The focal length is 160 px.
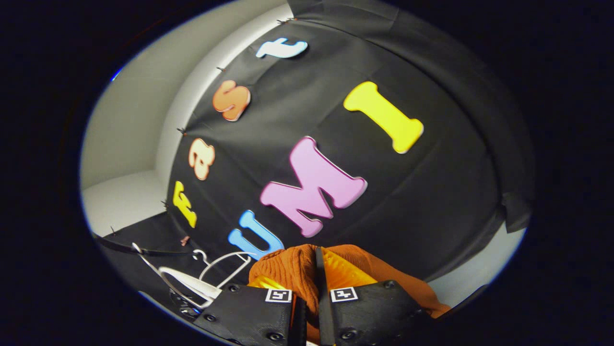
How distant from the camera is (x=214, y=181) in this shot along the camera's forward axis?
72.6 centimetres

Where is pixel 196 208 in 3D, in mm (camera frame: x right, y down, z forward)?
(-747, 241, 804)

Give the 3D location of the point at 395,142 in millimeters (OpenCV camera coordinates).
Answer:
(298, -135, 457)

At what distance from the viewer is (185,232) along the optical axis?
88.8cm

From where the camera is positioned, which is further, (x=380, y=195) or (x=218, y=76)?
(x=218, y=76)

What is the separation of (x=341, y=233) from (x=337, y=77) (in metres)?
0.72

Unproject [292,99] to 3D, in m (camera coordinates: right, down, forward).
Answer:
(-0.067, -0.362, 0.554)

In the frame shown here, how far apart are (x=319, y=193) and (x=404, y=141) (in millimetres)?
376

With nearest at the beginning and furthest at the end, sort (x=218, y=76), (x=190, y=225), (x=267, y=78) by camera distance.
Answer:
(x=267, y=78) < (x=218, y=76) < (x=190, y=225)

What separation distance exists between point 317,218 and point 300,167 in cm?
23.5

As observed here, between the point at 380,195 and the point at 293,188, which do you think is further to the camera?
the point at 293,188

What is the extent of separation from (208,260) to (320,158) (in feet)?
3.96

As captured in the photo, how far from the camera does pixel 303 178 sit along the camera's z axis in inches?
22.45

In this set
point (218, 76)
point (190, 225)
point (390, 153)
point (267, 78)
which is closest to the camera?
point (390, 153)

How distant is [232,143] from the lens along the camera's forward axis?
0.66 meters

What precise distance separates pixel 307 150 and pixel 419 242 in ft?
2.20

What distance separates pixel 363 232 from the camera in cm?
54.5

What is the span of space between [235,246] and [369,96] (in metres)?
1.08

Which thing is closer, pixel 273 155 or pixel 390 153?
pixel 390 153

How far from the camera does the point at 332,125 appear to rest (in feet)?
1.70

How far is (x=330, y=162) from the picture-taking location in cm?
53.3

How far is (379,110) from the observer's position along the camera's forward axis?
1.489 feet

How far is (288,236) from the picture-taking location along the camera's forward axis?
0.64 meters
